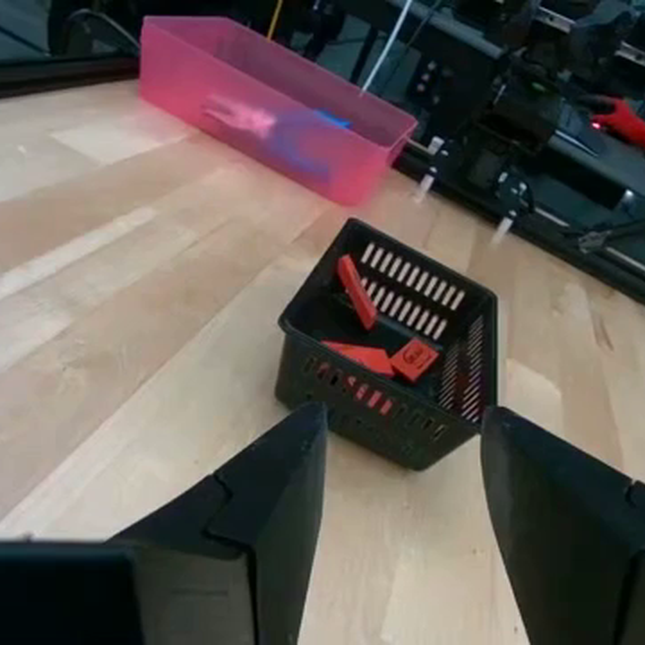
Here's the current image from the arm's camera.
How far would my fingertips travel in a straight line to get to the black basket @ (411, 420)? Tell me briefly. Answer: Around 17.0 centimetres to the black basket @ (411, 420).
